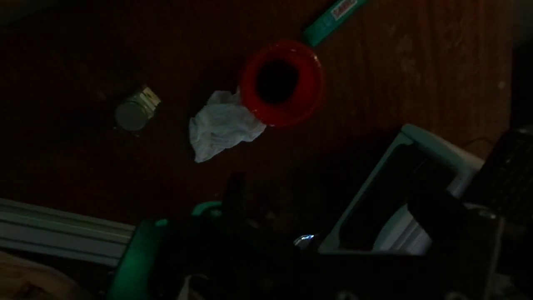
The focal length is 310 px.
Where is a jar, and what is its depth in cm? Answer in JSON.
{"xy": [148, 101], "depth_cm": 47.5}
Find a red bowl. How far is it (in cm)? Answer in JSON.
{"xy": [307, 89], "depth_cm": 55.0}
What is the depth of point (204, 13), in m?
0.496
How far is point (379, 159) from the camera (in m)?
0.677
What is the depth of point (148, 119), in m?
0.445
